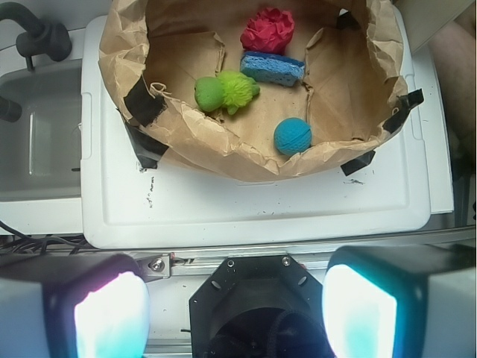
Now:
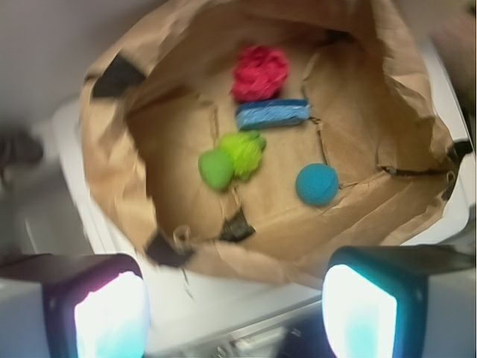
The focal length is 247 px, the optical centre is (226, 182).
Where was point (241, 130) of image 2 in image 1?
[241, 72]
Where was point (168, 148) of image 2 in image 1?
[176, 72]
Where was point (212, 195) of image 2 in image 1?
hidden
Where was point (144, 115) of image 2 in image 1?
[164, 41]
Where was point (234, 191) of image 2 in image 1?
[219, 121]
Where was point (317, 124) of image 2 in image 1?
[308, 91]
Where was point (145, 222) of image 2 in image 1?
[133, 76]
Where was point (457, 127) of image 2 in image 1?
[437, 135]
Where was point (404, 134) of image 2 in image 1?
[378, 108]
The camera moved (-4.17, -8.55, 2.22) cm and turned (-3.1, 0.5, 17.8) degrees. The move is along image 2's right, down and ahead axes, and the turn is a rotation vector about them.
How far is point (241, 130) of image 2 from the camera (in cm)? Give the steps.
Same point in image 1: (241, 72)
Lens distortion: small
Without the rotation = (241, 72) rotated by (3.1, -0.5, -17.8) degrees = (202, 57)
Shift in y = 57 - 130 = -73 px
Pixels from centre = 57 - 182 = -125 px
Depth = (focal length * move down - pixels from centre * move ahead) / shift = (247 * (-8.55) - (-125) * 2.22) / (-73) = (-2111.85 - (-277.5)) / (-73) = -1834.35 / (-73) = 25.1 cm
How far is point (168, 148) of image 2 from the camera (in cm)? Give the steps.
Same point in image 1: (176, 72)
Lens distortion: small
Without the rotation = (176, 72) rotated by (3.1, -0.5, -17.8) degrees = (138, 77)
Shift in y = 77 - 148 = -71 px
Pixels from centre = 77 - 182 = -105 px
Depth = (focal length * move down - pixels from centre * move ahead) / shift = (247 * (-8.55) - (-105) * 2.22) / (-71) = (-2111.85 - (-233.1)) / (-71) = -1878.75 / (-71) = 26.5 cm
